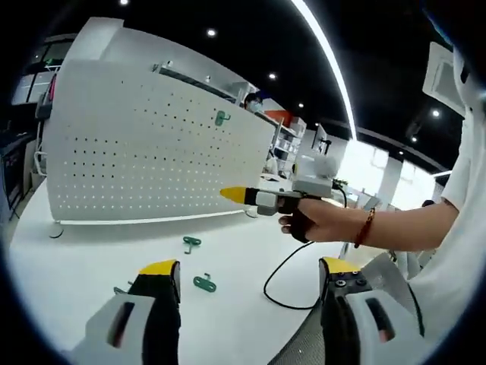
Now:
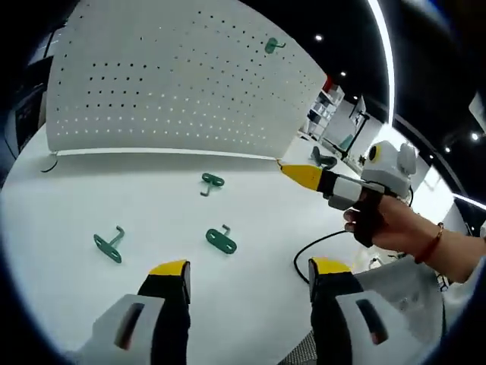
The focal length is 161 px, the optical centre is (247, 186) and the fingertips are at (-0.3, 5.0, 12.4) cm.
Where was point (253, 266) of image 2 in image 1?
[231, 298]
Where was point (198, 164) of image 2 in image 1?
[179, 230]
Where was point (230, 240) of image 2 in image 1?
[211, 282]
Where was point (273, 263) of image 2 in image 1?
[247, 293]
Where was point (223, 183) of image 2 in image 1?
[200, 242]
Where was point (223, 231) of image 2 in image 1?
[206, 277]
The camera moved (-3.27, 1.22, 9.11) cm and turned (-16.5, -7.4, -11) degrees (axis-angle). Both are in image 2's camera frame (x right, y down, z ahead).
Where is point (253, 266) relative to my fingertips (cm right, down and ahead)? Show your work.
Same point in image 1: (231, 298)
Lens distortion: too large to triangulate
Depth by eye: about 20.3 cm
Right of the camera: about 0.9 cm
Down from the camera: about 11.1 cm
Offset = (right, down, depth) - fingertips = (0.9, 11.1, 20.3) - (-0.3, 5.0, 12.4) = (1.2, 6.1, 7.9) cm
Between the fingers? no
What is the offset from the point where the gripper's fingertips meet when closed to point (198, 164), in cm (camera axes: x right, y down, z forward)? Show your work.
Same point in image 1: (179, 230)
Lens distortion: small
Corrected for the turn = (179, 230) rotated by (16.5, 7.4, 11) degrees = (201, 171)
Shift in y = 171 - 164 = 7 px, too small to triangulate
Depth by eye: about 34.3 cm
Right of the camera: about -10.8 cm
Down from the camera: about -4.7 cm
Offset = (right, down, depth) - fingertips = (-10.8, -4.7, 34.3) - (-0.3, 5.0, 12.4) = (-10.5, -9.7, 21.9) cm
Between the fingers? no
